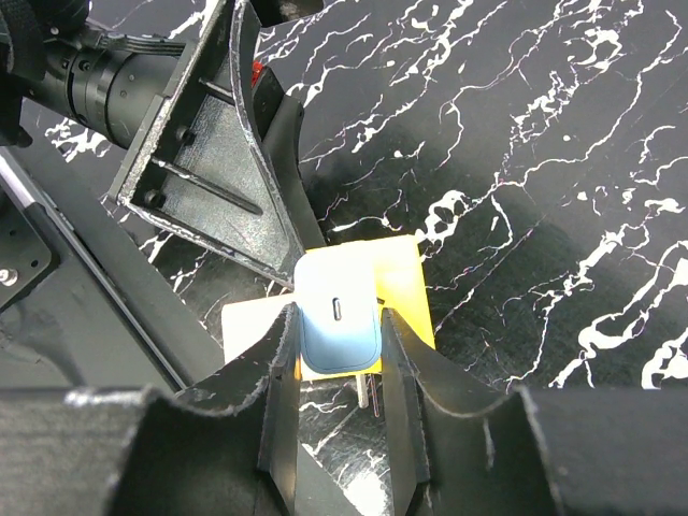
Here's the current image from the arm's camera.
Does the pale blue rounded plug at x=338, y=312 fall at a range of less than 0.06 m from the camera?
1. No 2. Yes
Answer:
1
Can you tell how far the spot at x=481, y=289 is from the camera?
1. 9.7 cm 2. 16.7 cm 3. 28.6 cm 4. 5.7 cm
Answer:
3
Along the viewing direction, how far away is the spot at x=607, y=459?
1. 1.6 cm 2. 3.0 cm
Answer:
2
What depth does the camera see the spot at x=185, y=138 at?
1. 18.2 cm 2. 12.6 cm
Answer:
1
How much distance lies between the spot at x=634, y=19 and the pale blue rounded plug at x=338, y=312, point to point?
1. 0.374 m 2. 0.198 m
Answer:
1
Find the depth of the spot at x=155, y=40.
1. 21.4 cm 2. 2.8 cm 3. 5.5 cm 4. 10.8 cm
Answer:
1
